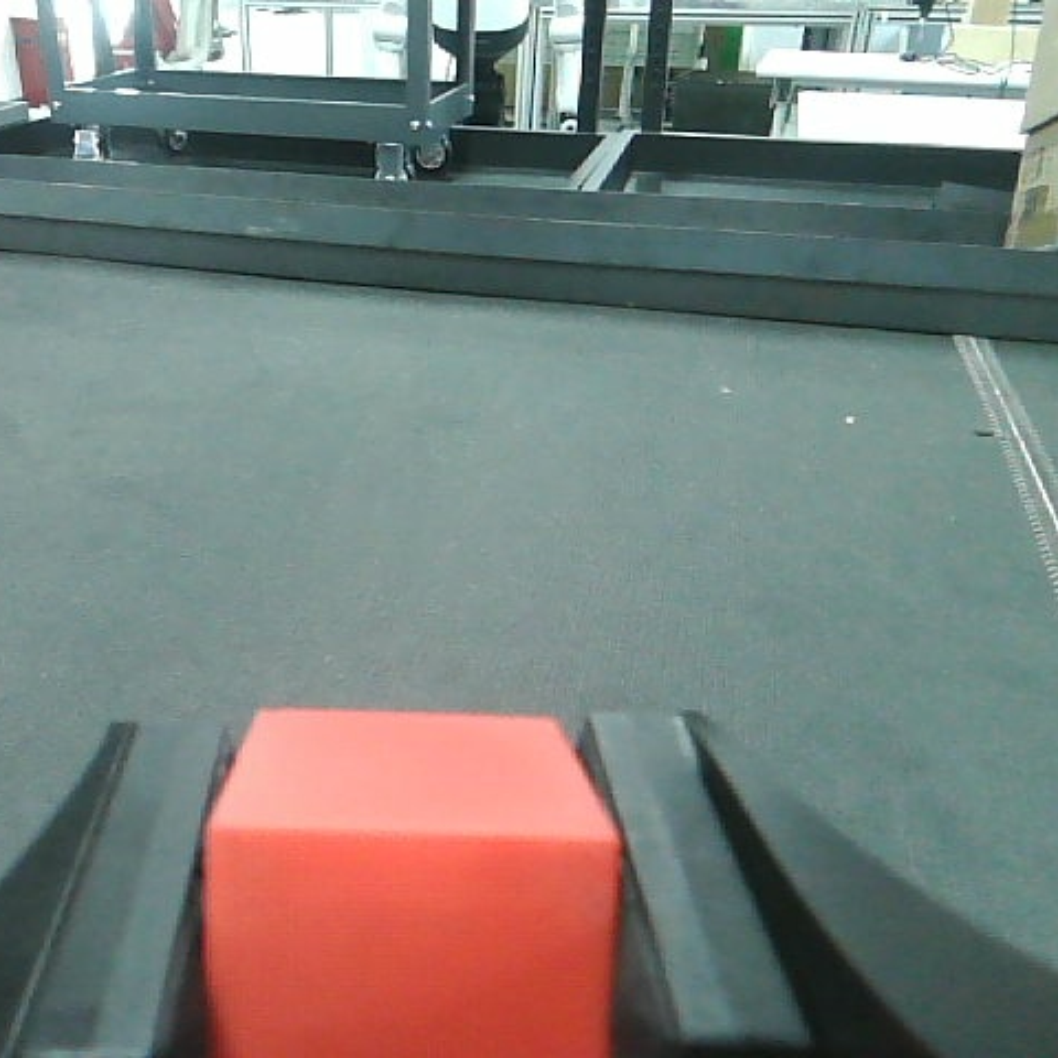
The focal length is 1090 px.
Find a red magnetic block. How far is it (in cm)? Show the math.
Pixel: (415, 869)
Opposite edges: (206, 883), (618, 883)
Apparent size = 618 - 206 = 412 px
True size ≈ 3.3 cm
Depth = focal length * true size / apparent size = 1090 * 3.3 / 412 = 8.7 cm
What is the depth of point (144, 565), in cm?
61.4
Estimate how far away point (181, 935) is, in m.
0.079
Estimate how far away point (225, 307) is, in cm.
102.8
